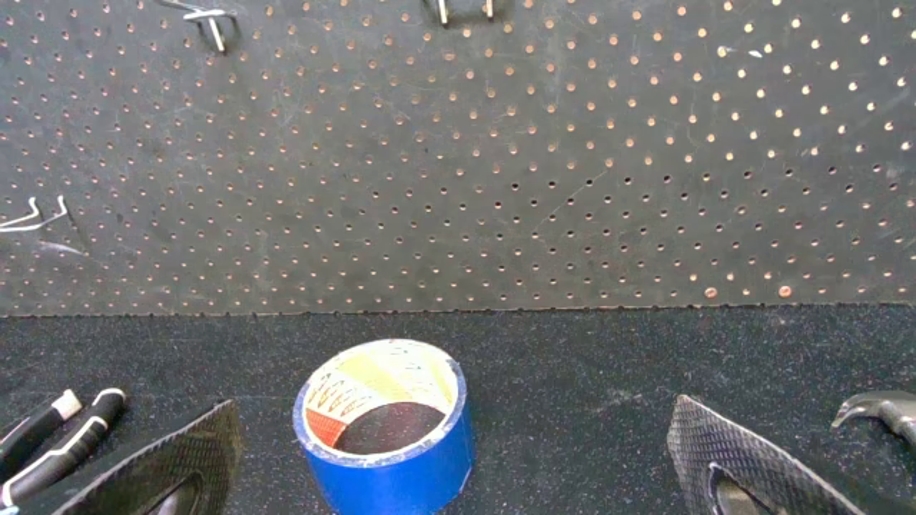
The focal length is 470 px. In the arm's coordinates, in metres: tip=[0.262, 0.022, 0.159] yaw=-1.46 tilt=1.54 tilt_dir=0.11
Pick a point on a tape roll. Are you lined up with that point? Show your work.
Tape roll: at (382, 427)
Where the gripper would land if it went straight down: below the picture
Offset right in the picture ≈ -0.062 m
Offset up in the picture ≈ 0.127 m
Picture right, in the arm's axes = (cos(yaw), sin(yaw)) = (cos(-1.46), sin(-1.46)) = (0.111, -0.994)
Picture up, in the arm's axes = (-sin(yaw), cos(yaw)) = (0.994, 0.111)
Move = offset right · picture right + offset up · picture up = -0.062 · (0.111, -0.994) + 0.127 · (0.994, 0.111) = (0.119, 0.076) m
Target = tip + move = (0.262, 0.022) + (0.119, 0.076) = (0.381, 0.098) m
Distance to move = √(0.119² + 0.076²) = 0.141 m
Lined up (within 0.02 m)? 0.141 ≥ 0.02, so no
